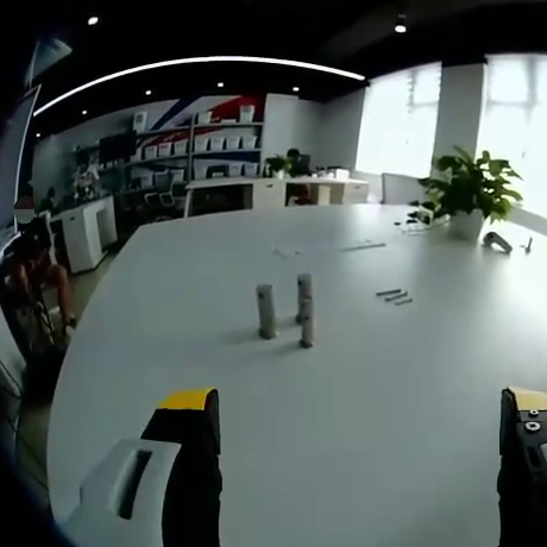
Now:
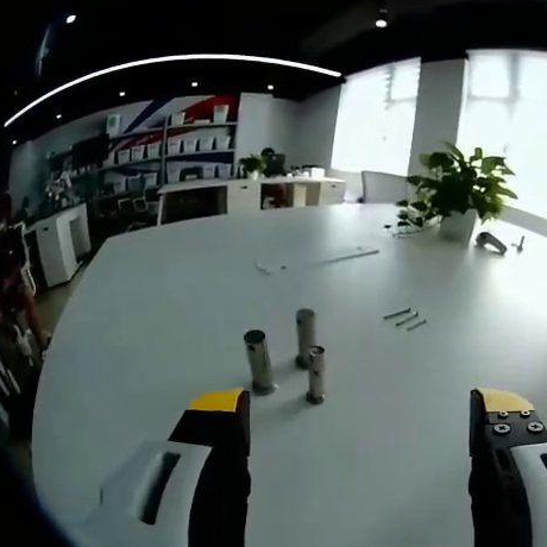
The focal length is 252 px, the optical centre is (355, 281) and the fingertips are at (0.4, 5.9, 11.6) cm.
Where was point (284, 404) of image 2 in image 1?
[281, 346]
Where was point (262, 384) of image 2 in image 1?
[267, 332]
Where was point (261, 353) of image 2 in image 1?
[267, 302]
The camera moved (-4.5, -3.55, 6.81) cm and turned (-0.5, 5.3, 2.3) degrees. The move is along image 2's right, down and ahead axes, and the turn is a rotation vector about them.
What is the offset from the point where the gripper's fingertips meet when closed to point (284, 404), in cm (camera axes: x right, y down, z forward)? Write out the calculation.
Match in image 1: (281, 346)
Lens distortion: too large to triangulate
Estimated depth ≈ 20.8 cm
Right of the camera ≈ -6.6 cm
Down from the camera ≈ 11.5 cm
From the fingertips = (right, down, depth) - fingertips = (-6.6, 11.5, 20.8) - (0.4, 5.9, 11.6) = (-7.0, 5.6, 9.2) cm
Would closing now pinch that exact spot? no
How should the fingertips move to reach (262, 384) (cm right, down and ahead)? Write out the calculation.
Match in image 1: (267, 332)
Lens distortion: too large to triangulate
Estimated depth ≈ 21.1 cm
Right of the camera ≈ -8.8 cm
Down from the camera ≈ 9.7 cm
From the fingertips = (right, down, depth) - fingertips = (-8.8, 9.7, 21.1) - (0.4, 5.9, 11.6) = (-9.2, 3.8, 9.5) cm
Would closing now pinch that exact spot? no
